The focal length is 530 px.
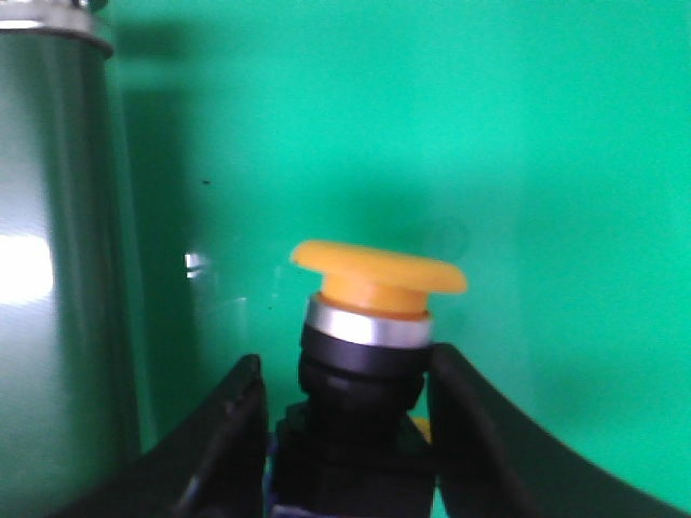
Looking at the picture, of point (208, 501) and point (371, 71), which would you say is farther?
point (371, 71)

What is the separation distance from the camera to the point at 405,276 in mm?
106

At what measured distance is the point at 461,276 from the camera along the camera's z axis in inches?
4.93

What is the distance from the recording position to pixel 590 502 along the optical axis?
62 millimetres

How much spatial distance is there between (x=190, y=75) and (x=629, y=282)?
18.0cm

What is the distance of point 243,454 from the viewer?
0.091 m

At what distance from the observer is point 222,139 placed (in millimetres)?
177

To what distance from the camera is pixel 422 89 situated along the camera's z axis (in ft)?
0.633

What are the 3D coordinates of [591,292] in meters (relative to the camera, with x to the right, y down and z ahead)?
(0.096, 0.018, 0.206)

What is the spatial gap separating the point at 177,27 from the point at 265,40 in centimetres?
2.8

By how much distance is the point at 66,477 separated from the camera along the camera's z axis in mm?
108

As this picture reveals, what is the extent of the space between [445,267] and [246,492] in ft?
0.194

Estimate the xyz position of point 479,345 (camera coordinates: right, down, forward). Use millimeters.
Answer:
(51, 37, 196)

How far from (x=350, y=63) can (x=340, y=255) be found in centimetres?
10.2

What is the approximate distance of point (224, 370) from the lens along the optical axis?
0.179 m

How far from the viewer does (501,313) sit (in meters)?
0.198

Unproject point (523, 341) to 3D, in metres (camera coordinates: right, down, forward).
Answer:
(0.068, 0.036, 0.200)

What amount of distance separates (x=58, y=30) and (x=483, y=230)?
0.478 ft

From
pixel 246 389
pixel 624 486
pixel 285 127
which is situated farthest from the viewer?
pixel 285 127

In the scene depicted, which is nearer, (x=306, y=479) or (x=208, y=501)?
(x=208, y=501)

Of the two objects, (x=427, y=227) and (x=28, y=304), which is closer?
(x=28, y=304)

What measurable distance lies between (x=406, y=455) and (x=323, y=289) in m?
0.037

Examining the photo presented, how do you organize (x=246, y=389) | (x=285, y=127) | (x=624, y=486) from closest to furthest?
1. (x=624, y=486)
2. (x=246, y=389)
3. (x=285, y=127)
